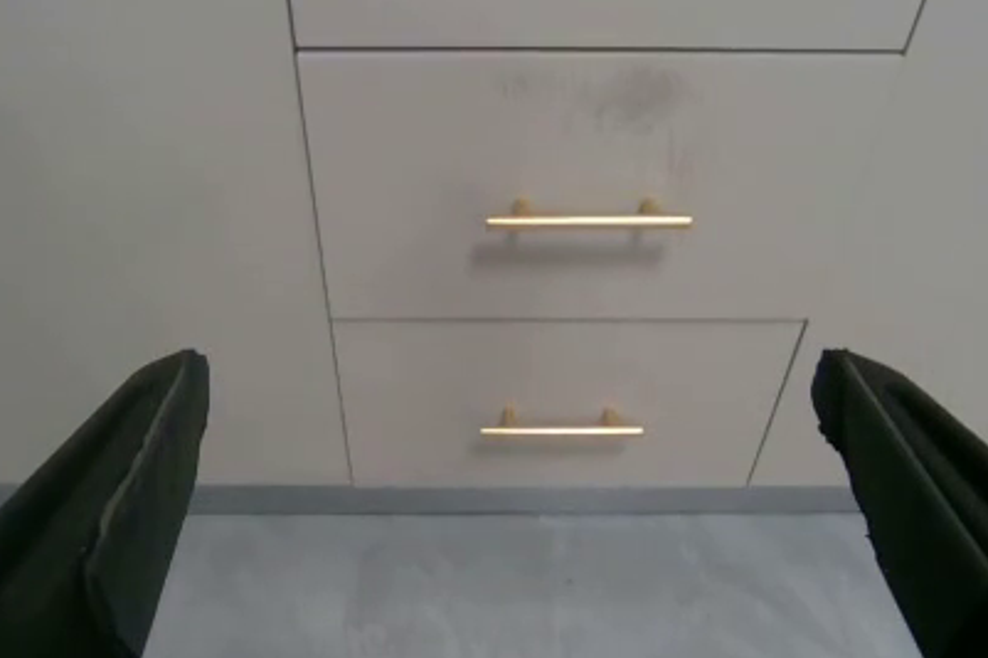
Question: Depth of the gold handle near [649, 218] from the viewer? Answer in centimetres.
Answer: Maybe 61 centimetres.

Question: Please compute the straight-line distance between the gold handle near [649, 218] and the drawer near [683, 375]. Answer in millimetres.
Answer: roughly 196 millimetres

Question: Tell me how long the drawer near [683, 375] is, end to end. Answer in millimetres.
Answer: 414 millimetres or so.

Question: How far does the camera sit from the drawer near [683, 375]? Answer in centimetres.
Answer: 75 centimetres or so.

